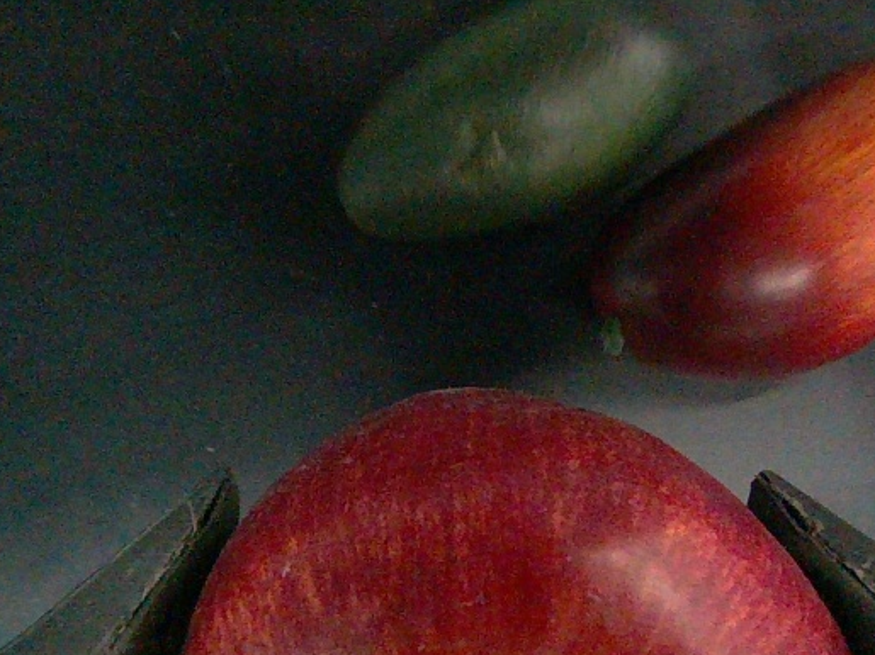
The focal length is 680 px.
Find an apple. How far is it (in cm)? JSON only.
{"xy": [496, 565], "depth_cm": 6.0}
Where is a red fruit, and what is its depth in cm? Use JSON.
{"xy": [784, 246], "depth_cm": 15.1}
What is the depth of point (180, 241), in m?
0.22
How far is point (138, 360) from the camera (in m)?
0.22
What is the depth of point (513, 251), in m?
0.21
